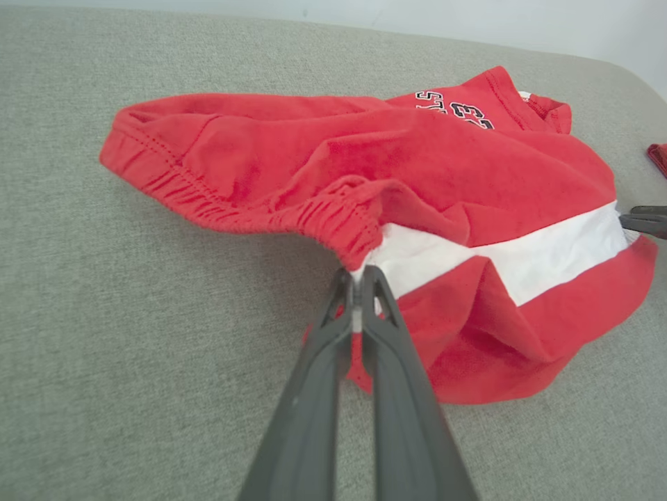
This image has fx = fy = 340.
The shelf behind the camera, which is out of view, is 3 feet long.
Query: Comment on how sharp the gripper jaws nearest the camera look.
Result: The near ends of the jaws look blurry and out of focus.
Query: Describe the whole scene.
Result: A red piece of clothing with a white stripe and dark lettering lies on a grey surface. Dark gripper jaws reach in from the bottom and hold its edge, while another dark tool touches the fabric at the right. A bit of another red item shows at the right edge.
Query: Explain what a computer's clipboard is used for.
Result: It temporarily holds copied or cut data so that it can be pasted elsewhere.
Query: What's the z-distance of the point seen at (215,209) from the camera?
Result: 133 millimetres
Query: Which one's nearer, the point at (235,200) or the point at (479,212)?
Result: the point at (235,200)
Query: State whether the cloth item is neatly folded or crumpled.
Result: Crumpled, not neatly folded
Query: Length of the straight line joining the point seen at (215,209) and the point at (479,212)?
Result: 135 millimetres
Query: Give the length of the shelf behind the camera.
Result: The shelf is 3 feet long.
